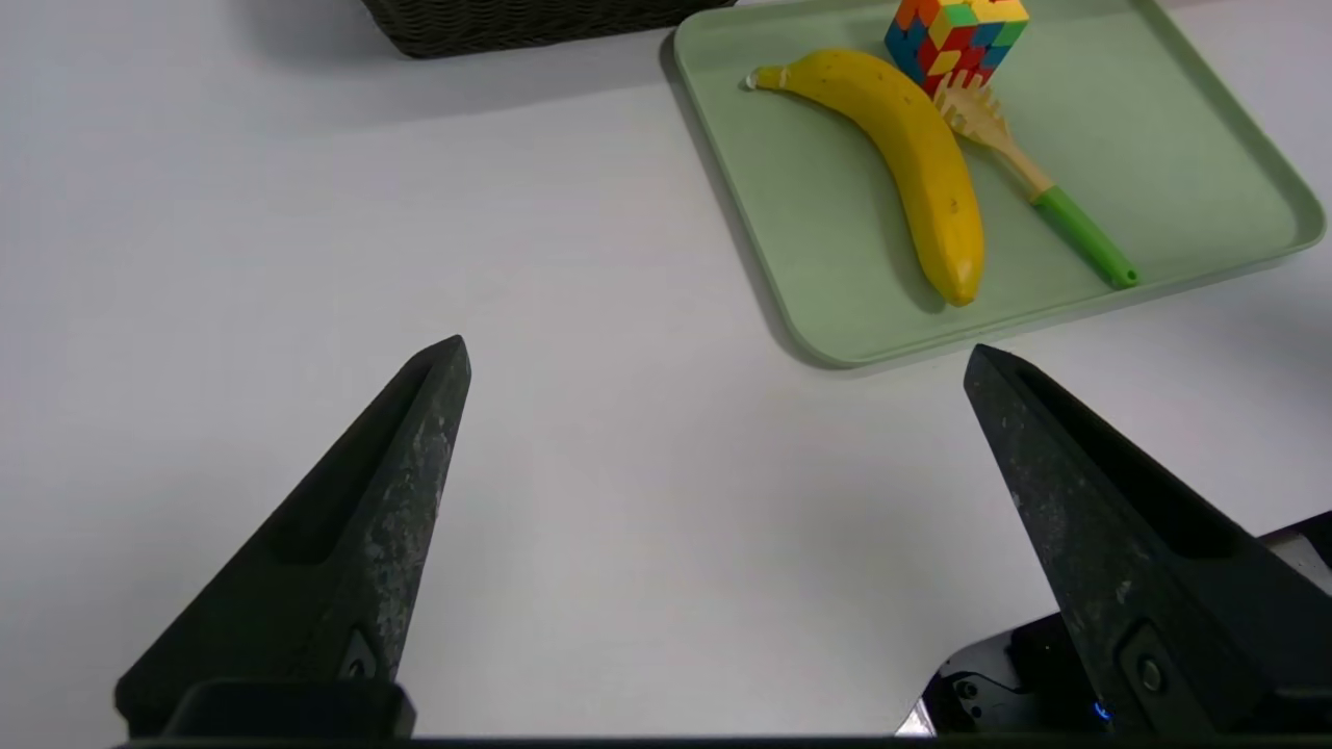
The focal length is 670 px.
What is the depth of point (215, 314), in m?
0.336
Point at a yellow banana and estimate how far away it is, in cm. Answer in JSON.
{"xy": [844, 79], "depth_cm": 40.6}
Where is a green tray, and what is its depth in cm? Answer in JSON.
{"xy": [1135, 128], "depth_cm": 45.7}
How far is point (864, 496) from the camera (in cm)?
33.2
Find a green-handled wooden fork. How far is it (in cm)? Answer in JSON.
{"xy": [969, 105], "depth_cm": 43.1}
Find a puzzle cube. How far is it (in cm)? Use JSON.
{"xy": [950, 34], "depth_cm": 40.3}
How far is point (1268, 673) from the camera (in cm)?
6.4
